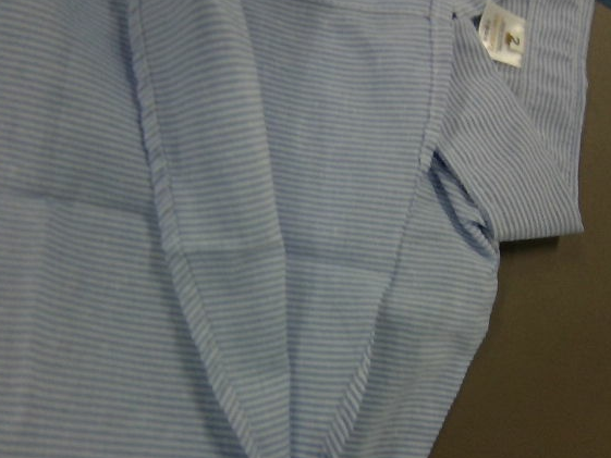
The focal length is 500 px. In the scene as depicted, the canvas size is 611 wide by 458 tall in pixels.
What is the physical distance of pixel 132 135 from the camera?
0.185 metres

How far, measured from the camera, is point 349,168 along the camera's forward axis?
0.201m

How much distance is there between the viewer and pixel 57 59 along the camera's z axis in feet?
0.583

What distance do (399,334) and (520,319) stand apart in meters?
0.062

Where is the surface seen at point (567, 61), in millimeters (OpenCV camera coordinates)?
(126, -81, 240)

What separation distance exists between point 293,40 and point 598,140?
155 mm

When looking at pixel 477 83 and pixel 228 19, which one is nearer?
pixel 228 19

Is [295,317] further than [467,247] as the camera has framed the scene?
No

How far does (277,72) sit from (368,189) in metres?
0.060

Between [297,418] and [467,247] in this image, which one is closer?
[297,418]

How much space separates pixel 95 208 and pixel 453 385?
150 millimetres

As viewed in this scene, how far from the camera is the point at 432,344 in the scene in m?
0.195

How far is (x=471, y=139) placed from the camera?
8.44 inches

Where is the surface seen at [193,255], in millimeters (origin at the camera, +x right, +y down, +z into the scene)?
(-41, 9, 183)

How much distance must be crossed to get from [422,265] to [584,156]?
0.107 metres

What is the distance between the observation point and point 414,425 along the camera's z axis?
7.44 inches

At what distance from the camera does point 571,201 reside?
217 millimetres

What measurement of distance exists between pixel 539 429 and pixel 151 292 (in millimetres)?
170

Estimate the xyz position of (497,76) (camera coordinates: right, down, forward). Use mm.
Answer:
(86, -69, 225)

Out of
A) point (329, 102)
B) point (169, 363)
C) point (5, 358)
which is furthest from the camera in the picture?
point (329, 102)

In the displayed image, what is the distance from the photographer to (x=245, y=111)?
18.7 centimetres

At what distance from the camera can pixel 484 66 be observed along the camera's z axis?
22.4cm

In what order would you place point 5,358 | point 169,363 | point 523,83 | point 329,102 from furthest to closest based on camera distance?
point 523,83, point 329,102, point 169,363, point 5,358
